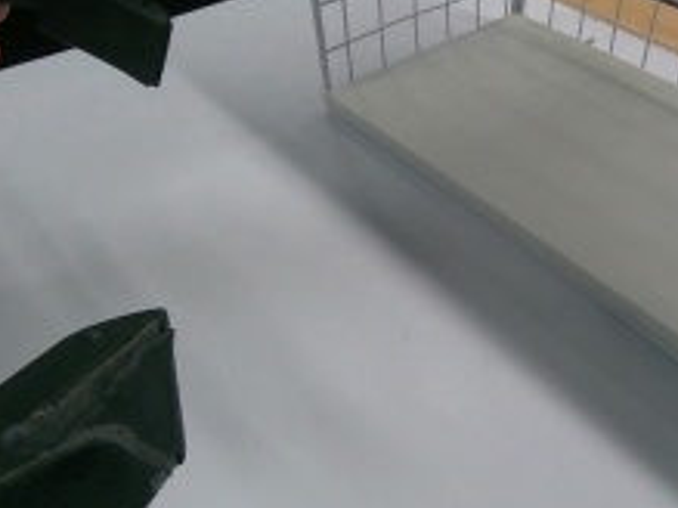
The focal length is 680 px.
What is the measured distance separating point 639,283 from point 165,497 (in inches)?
7.65

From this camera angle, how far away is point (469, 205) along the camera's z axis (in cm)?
32.1

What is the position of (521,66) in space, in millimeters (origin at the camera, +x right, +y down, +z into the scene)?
(108, -111, 391)

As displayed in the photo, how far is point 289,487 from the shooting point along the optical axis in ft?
0.767

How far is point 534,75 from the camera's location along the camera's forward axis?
0.382m

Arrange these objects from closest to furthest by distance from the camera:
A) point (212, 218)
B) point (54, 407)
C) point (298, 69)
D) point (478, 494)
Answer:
1. point (54, 407)
2. point (478, 494)
3. point (212, 218)
4. point (298, 69)

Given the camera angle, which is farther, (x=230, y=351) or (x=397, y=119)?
(x=397, y=119)

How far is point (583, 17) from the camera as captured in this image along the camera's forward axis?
45.3cm

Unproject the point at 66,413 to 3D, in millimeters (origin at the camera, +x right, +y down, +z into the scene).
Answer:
(-26, 15, 69)

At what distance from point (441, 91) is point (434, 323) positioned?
0.524 ft

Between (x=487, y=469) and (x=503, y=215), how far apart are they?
120mm

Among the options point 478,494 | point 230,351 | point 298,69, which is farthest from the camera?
point 298,69

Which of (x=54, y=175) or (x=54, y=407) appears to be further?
(x=54, y=175)

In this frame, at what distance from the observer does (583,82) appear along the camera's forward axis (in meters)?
0.370

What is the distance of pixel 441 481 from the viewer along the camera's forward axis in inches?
8.89

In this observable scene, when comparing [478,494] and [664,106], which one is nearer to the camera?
[478,494]

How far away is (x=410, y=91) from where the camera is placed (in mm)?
383

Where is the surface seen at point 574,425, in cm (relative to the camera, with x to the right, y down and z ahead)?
(8.6, 6.3, 23.3)

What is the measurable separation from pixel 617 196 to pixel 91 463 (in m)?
0.277

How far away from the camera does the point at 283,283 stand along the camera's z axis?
30.4 centimetres

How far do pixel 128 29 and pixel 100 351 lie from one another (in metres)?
0.171

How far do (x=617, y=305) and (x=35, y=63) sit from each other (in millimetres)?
398

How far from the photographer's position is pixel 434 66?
402 millimetres
